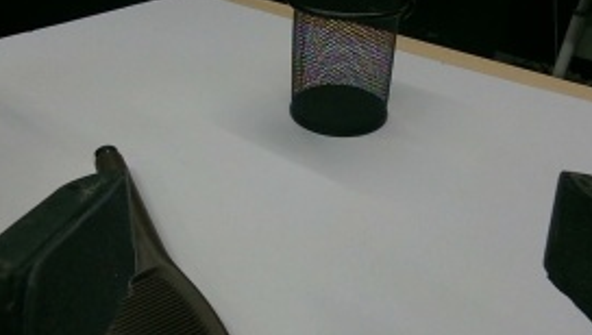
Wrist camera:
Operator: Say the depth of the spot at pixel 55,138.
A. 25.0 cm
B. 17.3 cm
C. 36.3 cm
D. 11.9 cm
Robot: C. 36.3 cm
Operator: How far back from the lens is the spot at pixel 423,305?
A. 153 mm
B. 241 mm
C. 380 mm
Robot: B. 241 mm
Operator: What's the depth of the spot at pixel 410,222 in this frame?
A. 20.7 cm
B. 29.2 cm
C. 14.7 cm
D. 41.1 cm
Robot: B. 29.2 cm
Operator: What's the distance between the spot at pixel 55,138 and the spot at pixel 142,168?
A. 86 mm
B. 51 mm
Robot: A. 86 mm
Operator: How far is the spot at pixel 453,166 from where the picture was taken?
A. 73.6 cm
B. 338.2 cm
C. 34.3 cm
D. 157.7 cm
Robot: C. 34.3 cm
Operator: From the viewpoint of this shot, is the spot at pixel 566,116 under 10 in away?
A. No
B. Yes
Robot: A. No
